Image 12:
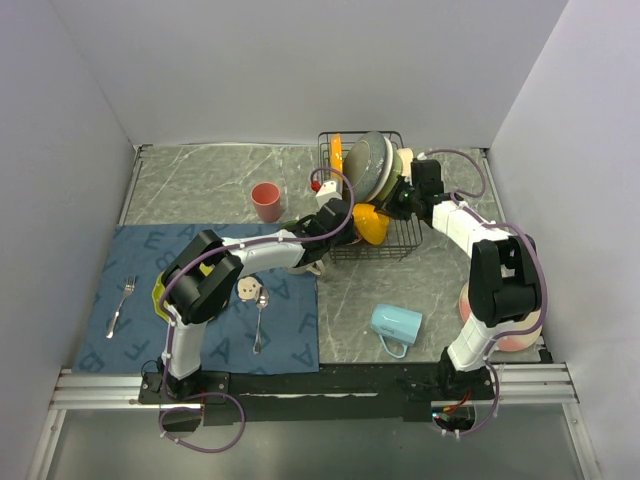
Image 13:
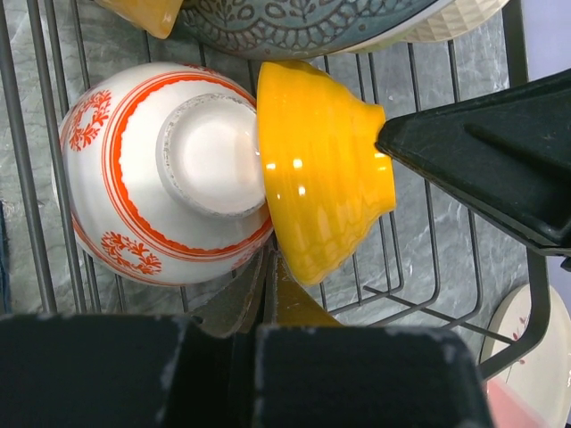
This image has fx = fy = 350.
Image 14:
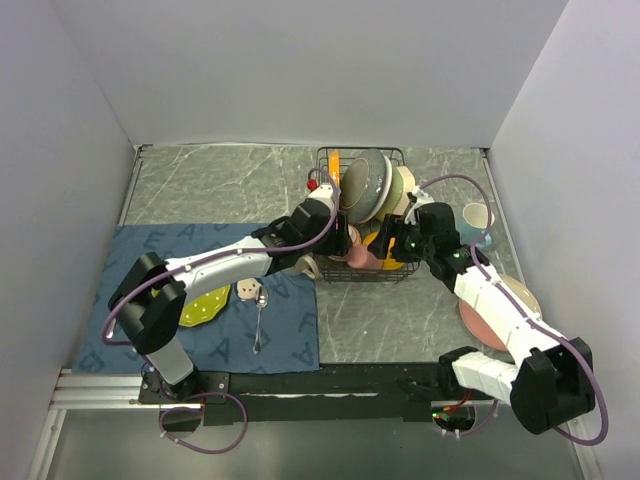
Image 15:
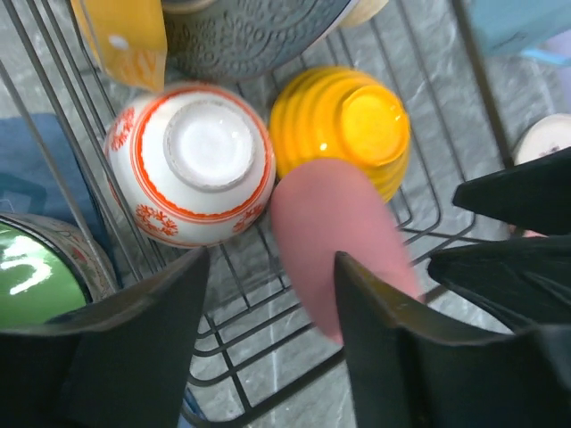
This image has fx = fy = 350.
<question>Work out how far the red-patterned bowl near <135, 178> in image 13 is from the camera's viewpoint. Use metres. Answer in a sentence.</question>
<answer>The red-patterned bowl near <135, 178> in image 13 is at a depth of 0.125 meters.</answer>
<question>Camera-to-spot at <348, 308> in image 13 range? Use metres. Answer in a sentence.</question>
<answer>From the lens, the spot at <348, 308> in image 13 is about 0.265 meters away.</answer>
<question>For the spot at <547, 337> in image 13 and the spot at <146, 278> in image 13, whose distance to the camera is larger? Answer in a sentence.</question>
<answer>Depth comparison of the spot at <547, 337> in image 13 and the spot at <146, 278> in image 13: the farther is the spot at <547, 337> in image 13.</answer>
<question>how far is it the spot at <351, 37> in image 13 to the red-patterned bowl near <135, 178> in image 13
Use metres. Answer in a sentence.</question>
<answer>A straight line from the spot at <351, 37> in image 13 to the red-patterned bowl near <135, 178> in image 13 would be 0.097 meters long.</answer>
